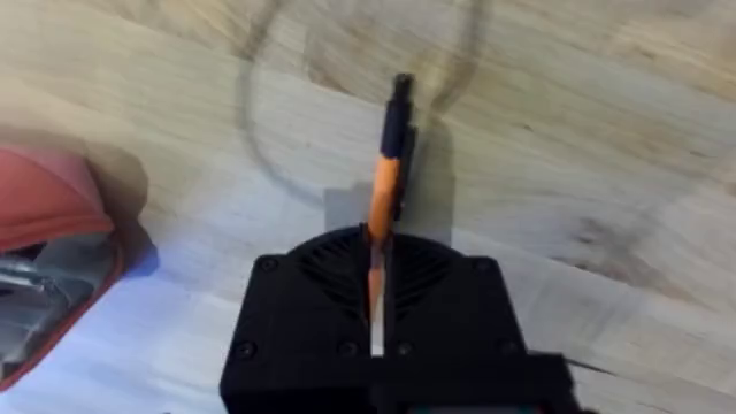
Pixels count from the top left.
<question>How far apart are pixel (142,339) and the table at (598,137) in real space, point to point?</question>
<answer>Somewhere around 28.5 cm.</answer>
<question>How far from the camera would you say the table at (598,137) is?</question>
<answer>Looks like 17.5 cm.</answer>
<question>camera to pixel (713,321) distance pls</question>
<answer>21.3 cm from the camera.</answer>
<question>How far off is pixel (250,53) from pixel (41,167)?</question>
<answer>11.3 cm or so.</answer>
<question>How far from the camera would you say pixel (41,167) is?</question>
<answer>It's roughly 19.4 cm from the lens.</answer>
<question>Quick one: how much further out is pixel (619,269) than pixel (250,53)?</question>
<answer>2.9 cm, approximately.</answer>
